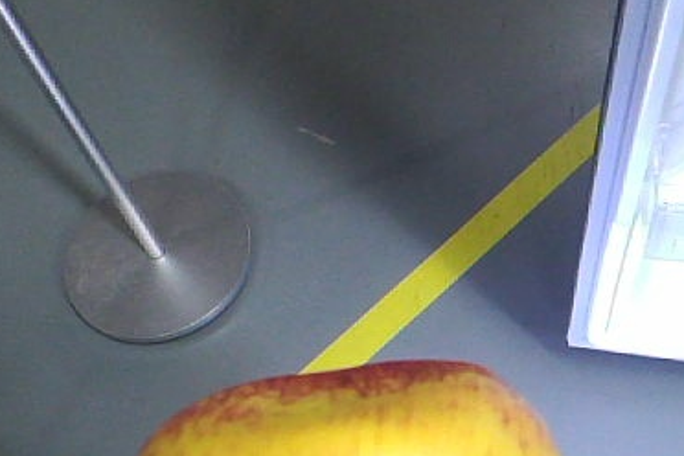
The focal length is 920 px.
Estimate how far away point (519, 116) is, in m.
1.386
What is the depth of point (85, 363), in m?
1.249
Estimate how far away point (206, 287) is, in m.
1.259
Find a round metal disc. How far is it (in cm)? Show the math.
Location: (138, 298)
Edges: (67, 257), (249, 257)
Size in the image = 249 − 67 = 182 px
True size ≈ 26.3 cm
Distance from the camera = focal length × true size / size in the image = 920 × 26.3 / 182 = 132.9 cm
